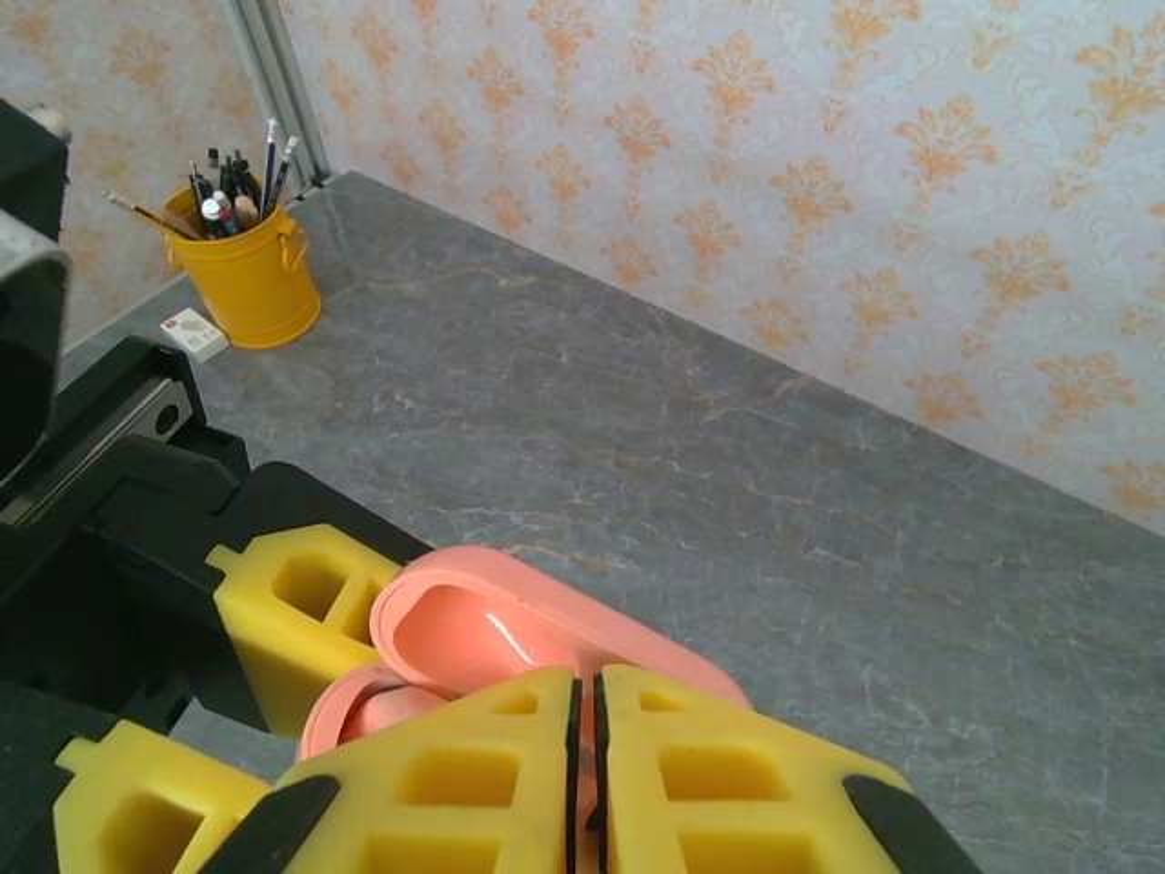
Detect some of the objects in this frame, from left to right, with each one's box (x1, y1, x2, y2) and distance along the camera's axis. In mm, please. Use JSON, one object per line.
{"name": "white small box", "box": [160, 308, 229, 362], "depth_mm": 624}
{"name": "yellow bucket", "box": [166, 189, 322, 350], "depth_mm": 578}
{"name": "black pen", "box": [233, 149, 262, 209], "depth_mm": 582}

